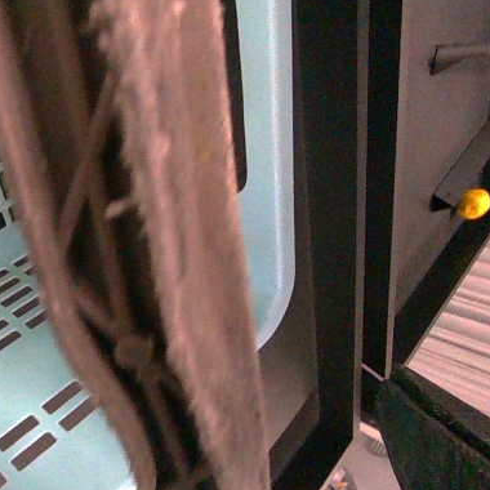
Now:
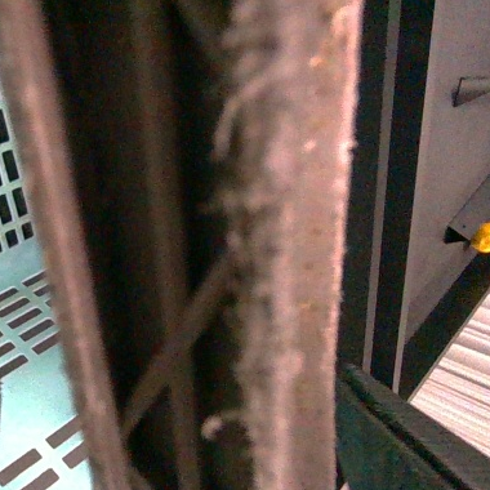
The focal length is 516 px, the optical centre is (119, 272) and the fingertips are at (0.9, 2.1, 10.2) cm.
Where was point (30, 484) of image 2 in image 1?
[28, 447]
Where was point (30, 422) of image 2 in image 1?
[26, 391]
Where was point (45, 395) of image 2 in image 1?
[39, 366]
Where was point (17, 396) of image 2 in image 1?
[12, 369]
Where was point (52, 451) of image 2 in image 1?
[48, 417]
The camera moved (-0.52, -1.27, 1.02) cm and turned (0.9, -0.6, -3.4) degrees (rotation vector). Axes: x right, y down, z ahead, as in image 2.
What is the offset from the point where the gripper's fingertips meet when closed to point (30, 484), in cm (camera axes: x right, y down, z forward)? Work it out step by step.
Match in image 1: (28, 447)
Lens distortion: small
Corrected for the turn = (28, 447) rotated by (-0.9, 0.6, 3.4) degrees = (23, 450)
Shift in y = 450 - 484 = -34 px
Pixels from centre = 450 - 272 = 178 px
Depth = (focal length * move down - pixels from centre * move ahead) / shift = (516 * (-1.27) - 178 * 1.02) / (-34) = (-655.32 - 181.56) / (-34) = -836.88 / (-34) = 24.6 cm
Right of the camera = (x - centre x) * depth / focal length = (30 - 119) * 24.6 / 516 = -4.2 cm
Down from the camera = (y - centre y) * depth / focal length = (484 - 272) * 24.6 / 516 = 10.1 cm
Offset = (right, down, depth) - fingertips = (-4.2, 10.1, 24.6) - (0.9, 2.1, 10.2) = (-5.1, 8.0, 14.4) cm
Between the fingers? no
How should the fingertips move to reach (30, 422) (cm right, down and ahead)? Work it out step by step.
Match in image 1: (26, 391)
Lens distortion: small
Corrected for the turn = (26, 391) rotated by (-0.9, 0.6, 3.4) degrees = (24, 394)
Shift in y = 394 - 422 = -28 px
Pixels from centre = 394 - 272 = 122 px
Depth = (focal length * move down - pixels from centre * move ahead) / shift = (516 * (-1.27) - 122 * 1.02) / (-28) = (-655.32 - 124.44) / (-28) = -779.76 / (-28) = 27.8 cm
Right of the camera = (x - centre x) * depth / focal length = (30 - 119) * 27.8 / 516 = -4.8 cm
Down from the camera = (y - centre y) * depth / focal length = (422 - 272) * 27.8 / 516 = 8.1 cm
Offset = (right, down, depth) - fingertips = (-4.8, 8.1, 27.8) - (0.9, 2.1, 10.2) = (-5.7, 6.0, 17.6) cm
Between the fingers? no
